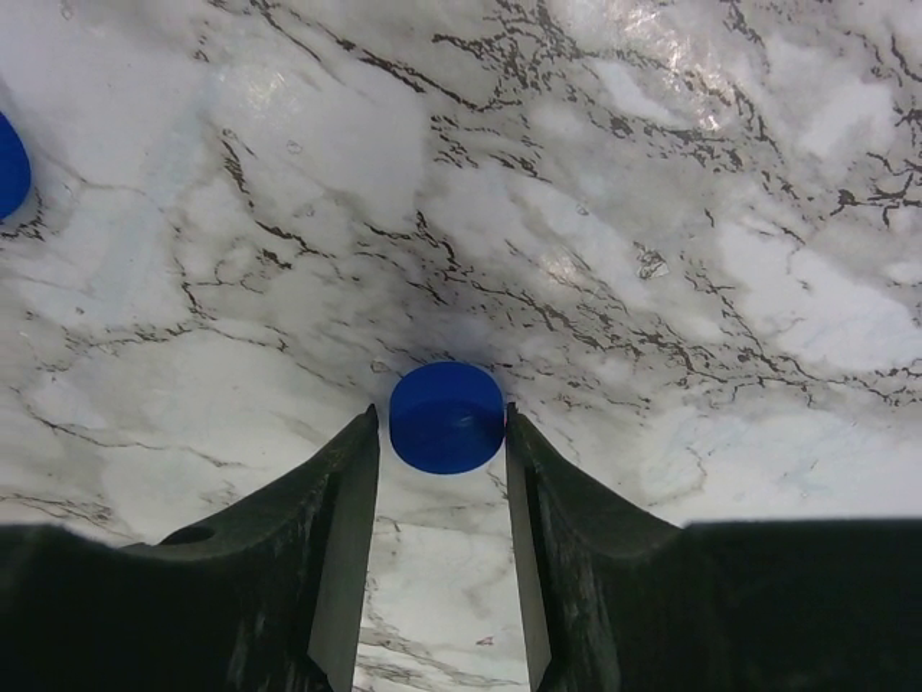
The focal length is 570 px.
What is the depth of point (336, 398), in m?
0.15
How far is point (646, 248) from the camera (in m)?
0.13
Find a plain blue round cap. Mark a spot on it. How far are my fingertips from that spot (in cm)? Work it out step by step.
Where the fingertips would meet: pixel (441, 424), depth: about 14.9 cm
Plain blue round cap: pixel (447, 404), depth: about 13.9 cm
Forward = object depth - fingertip depth = 13.9 - 14.9 = -1.0 cm
Right of the fingertips: about 0.2 cm
Down from the fingertips: about -0.6 cm
Total distance = sqrt(forward^2 + right^2 + down^2) = sqrt((-1.0)^2 + 0.2^2 + (-0.6)^2) = 1.2 cm
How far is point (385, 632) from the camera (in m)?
0.23
